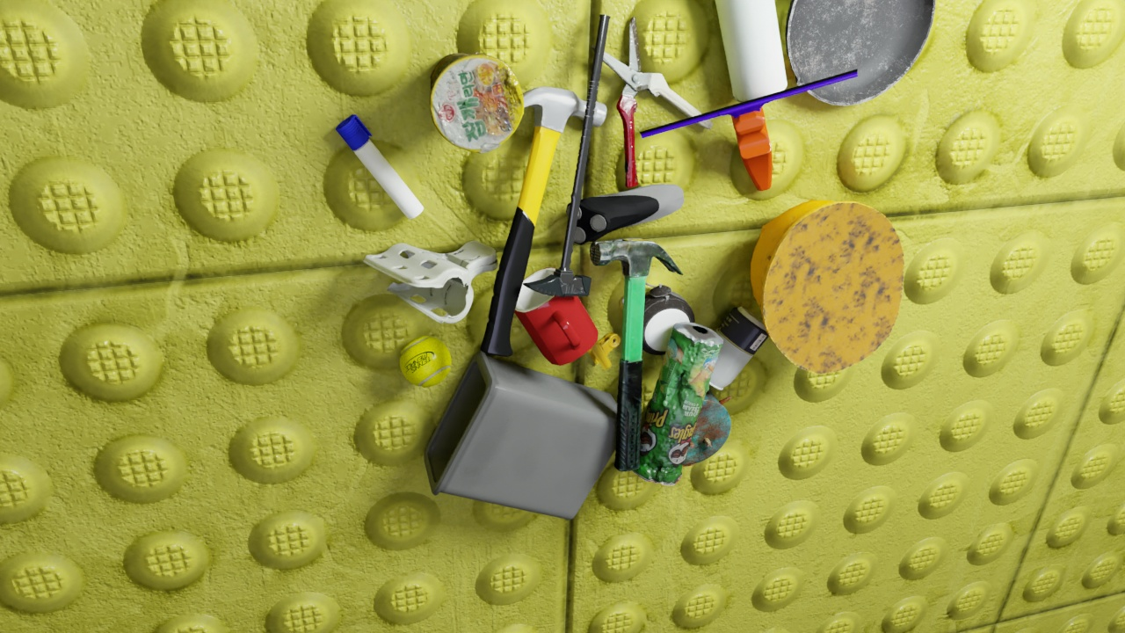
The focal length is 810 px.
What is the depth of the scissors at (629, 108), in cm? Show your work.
Edges: (629, 20), (710, 127)
True span across the line of sight ≈ 16.3 cm
Span in pixels = √((710 − 629)² + (127 − 20)²) = 134 px
Distance from the camera = focal length × true span / span in pixels = 810 × 16.3 / 134 = 98.5 cm
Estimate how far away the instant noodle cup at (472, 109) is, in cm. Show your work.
Edges: (477, 54), (477, 152)
True span across the line of sight ≈ 10.6 cm
Span in pixels = 152 − 54 = 98 px
Distance from the camera = focal length × true span / span in pixels = 810 × 10.6 / 98 = 87.6 cm
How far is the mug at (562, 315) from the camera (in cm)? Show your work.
Edges: (528, 277), (580, 357)
True span across the line of sight ≈ 12.3 cm
Span in pixels = √((580 − 528)² + (357 − 277)²) = 95 px
Distance from the camera = focal length × true span / span in pixels = 810 × 12.3 / 95 = 104.9 cm
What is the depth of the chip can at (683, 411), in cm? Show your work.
Edges: (700, 324), (651, 480)
True span across the line of sight ≈ 22.6 cm
Span in pixels = √((700 − 651)² + (480 − 324)²) = 164 px
Distance from the camera = focal length × true span / span in pixels = 810 × 22.6 / 164 = 111.6 cm
